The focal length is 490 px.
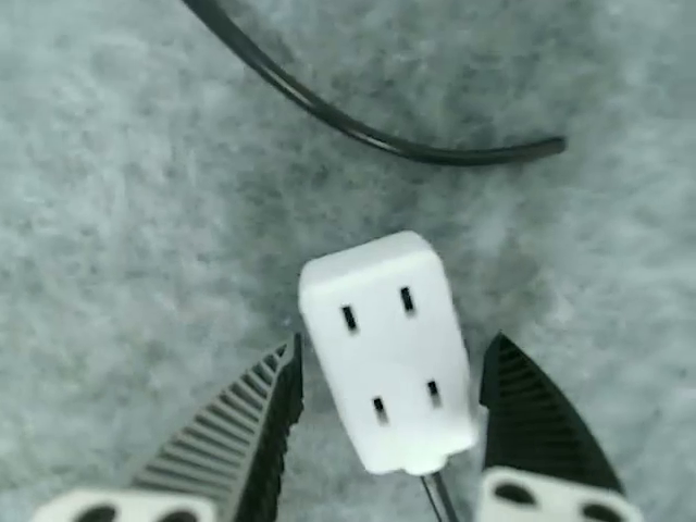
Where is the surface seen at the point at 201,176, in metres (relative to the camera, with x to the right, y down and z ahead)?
(-0.032, -0.018, 0.108)

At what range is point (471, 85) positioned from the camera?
4.13 inches

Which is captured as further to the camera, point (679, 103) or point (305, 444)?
point (305, 444)

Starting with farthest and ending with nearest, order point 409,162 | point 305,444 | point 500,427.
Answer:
point 305,444 → point 409,162 → point 500,427

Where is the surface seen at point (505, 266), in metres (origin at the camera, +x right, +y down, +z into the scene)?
(0.038, 0.002, 0.120)

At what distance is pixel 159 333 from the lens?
4.70 inches

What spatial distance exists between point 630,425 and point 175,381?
0.125 m

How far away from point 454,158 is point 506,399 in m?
0.051

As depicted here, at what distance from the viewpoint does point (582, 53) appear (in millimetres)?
105

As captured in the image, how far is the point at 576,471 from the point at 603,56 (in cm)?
8.4

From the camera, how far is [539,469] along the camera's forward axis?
78 millimetres

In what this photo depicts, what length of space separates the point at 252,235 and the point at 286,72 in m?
0.036

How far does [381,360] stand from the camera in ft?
0.327

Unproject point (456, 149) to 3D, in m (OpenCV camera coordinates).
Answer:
(0.024, -0.025, 0.109)

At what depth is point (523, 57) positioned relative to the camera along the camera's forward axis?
0.104 metres

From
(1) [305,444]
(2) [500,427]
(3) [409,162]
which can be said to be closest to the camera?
(2) [500,427]

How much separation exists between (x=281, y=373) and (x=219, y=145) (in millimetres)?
51

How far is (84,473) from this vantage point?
131mm

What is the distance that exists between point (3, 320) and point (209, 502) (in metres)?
0.077

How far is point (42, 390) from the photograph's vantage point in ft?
0.401

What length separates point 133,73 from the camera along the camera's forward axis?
0.327ft

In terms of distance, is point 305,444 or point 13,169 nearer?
point 13,169
